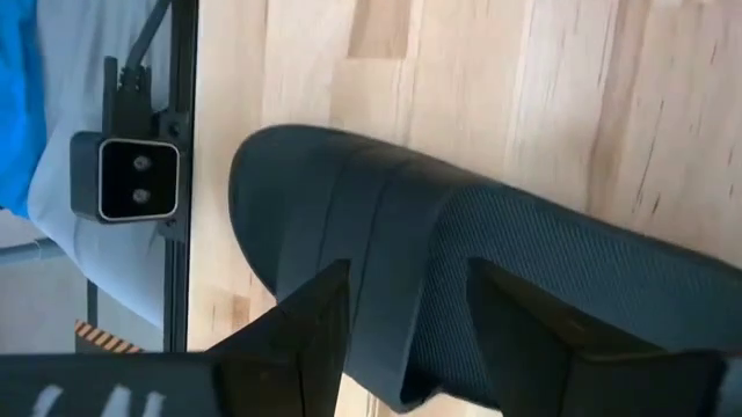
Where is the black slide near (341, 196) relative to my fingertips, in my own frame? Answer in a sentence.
The hand-frame displacement from the fingertips to the black slide near (341, 196) is 1.0 inches left, 0.3 inches up and 1.8 inches forward.
